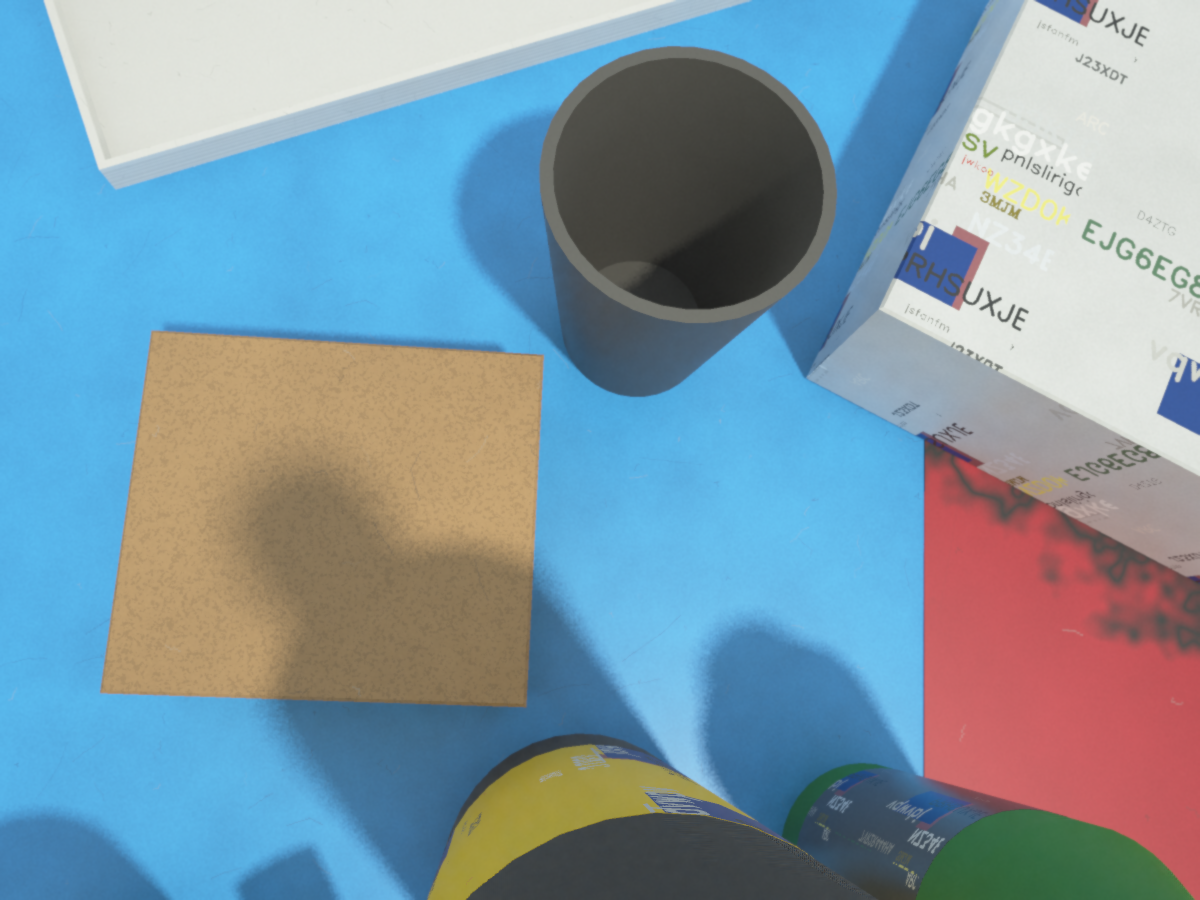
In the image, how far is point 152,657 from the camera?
224 millimetres

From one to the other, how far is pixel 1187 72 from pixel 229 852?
1.105 ft

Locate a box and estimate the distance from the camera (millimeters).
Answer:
(329, 523), 234 millimeters

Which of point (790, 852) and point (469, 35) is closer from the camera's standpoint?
point (790, 852)

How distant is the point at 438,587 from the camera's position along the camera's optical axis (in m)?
0.233

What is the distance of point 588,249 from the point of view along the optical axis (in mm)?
283

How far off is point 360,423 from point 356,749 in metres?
0.095

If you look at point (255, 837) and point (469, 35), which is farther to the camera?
point (469, 35)

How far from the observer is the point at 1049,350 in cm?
24.6

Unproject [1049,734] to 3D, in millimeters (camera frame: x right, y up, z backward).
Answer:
(133, -84, -289)

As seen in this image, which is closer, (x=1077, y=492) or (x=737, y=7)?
(x=1077, y=492)

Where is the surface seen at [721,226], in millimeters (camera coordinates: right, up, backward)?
(34, 62, -269)

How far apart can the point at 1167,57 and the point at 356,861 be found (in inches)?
12.32

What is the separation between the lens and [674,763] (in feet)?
0.911

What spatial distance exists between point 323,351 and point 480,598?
0.073 metres

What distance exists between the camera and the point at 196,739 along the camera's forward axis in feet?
0.877

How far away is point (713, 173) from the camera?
0.254 meters

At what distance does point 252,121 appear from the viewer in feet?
0.964
